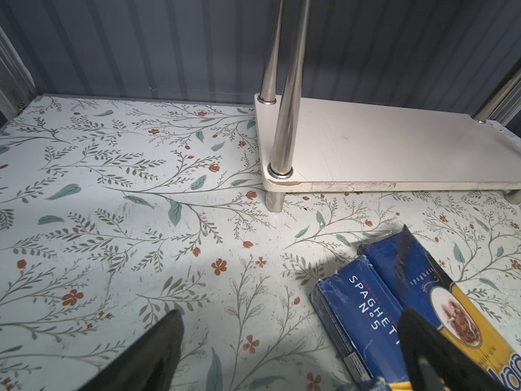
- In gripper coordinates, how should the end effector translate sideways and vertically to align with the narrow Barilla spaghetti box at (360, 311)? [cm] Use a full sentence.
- It's 6.4 cm to the right and 8.8 cm down in the gripper's frame.
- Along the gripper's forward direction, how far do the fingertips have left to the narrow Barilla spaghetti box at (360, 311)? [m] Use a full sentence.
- The remaining forward travel before the fingers are even with the narrow Barilla spaghetti box at (360, 311) is 0.070 m.
